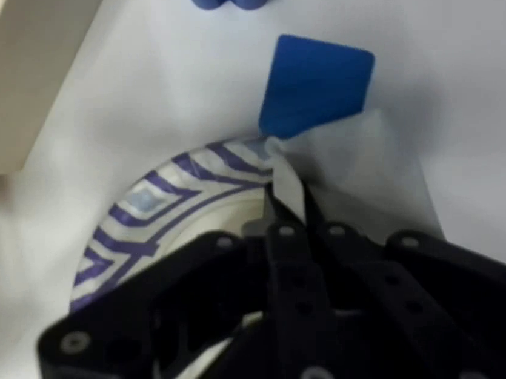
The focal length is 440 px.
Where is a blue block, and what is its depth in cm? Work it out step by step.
Location: (319, 71)
Endpoints: (267, 81), (363, 103)
Size in pixels = sqrt((363 - 267)^2 + (103 - 81)^2) = 98 px
Physical size ≈ 3.2 cm
Depth = focal length * physical size / size in pixels = 440 * 3.2 / 98 = 14.4 cm
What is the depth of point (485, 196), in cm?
18.8
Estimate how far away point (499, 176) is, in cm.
18.7
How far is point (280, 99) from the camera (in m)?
0.145
